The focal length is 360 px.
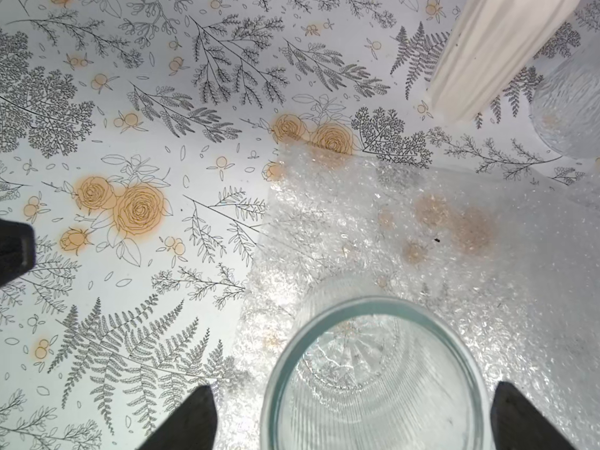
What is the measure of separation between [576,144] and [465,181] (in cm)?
10.2

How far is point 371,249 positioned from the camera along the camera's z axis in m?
0.308

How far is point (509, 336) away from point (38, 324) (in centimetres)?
38.3

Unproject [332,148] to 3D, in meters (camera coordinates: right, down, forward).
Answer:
(0.032, -0.065, 0.323)

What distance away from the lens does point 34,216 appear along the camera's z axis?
0.338 m

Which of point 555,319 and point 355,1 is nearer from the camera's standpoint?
point 555,319

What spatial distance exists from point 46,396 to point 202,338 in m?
0.121

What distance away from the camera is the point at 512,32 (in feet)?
0.647

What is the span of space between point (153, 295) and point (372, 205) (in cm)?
19.6

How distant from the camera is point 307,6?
0.343 m

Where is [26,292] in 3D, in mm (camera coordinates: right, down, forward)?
(-217, 49, 330)

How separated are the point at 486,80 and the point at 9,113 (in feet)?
1.330

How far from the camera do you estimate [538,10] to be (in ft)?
0.587

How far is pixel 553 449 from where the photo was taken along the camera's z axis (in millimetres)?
69

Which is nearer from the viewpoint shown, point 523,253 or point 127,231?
point 523,253

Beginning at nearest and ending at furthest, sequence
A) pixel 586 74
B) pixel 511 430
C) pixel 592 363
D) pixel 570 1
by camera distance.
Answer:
1. pixel 511 430
2. pixel 570 1
3. pixel 586 74
4. pixel 592 363

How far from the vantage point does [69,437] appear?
12.27 inches

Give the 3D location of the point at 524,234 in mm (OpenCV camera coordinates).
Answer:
(200, 8, 297)

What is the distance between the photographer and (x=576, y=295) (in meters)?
0.285

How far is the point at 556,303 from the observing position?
28.6 cm

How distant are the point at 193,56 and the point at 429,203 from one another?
0.254m

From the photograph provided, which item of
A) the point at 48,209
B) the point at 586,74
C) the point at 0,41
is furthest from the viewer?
the point at 0,41

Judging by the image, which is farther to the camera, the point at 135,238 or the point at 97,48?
the point at 97,48
